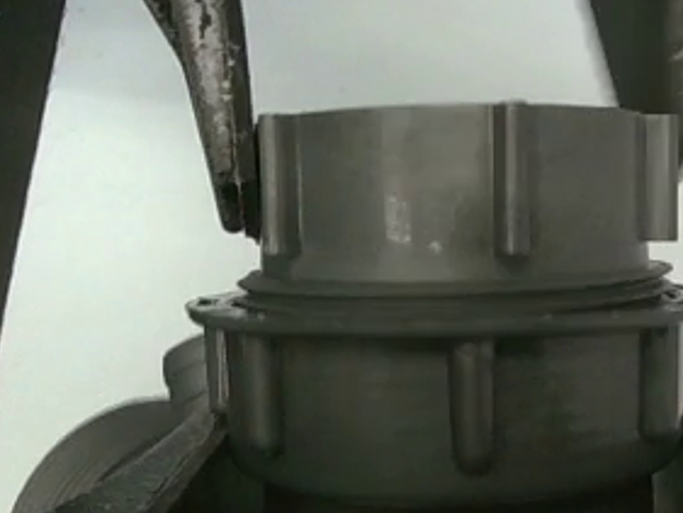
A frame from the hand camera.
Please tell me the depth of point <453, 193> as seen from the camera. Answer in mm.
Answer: 105 mm from the camera.
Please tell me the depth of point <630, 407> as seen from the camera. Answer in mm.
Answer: 110 mm from the camera.
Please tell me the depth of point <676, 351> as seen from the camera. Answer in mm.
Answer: 114 mm from the camera.
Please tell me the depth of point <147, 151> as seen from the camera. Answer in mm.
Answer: 416 mm from the camera.
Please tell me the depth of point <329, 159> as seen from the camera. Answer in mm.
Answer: 110 mm from the camera.
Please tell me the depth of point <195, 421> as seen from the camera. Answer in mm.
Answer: 129 mm from the camera.
